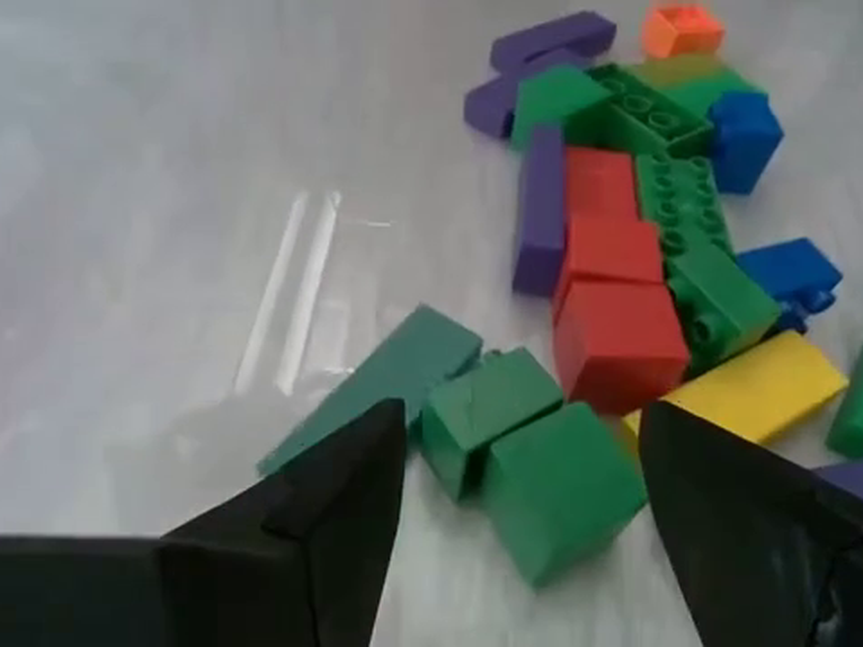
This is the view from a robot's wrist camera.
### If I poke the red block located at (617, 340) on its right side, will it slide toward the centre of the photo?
yes

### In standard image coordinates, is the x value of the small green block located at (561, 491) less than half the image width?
no

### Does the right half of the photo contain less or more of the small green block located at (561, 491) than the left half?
more

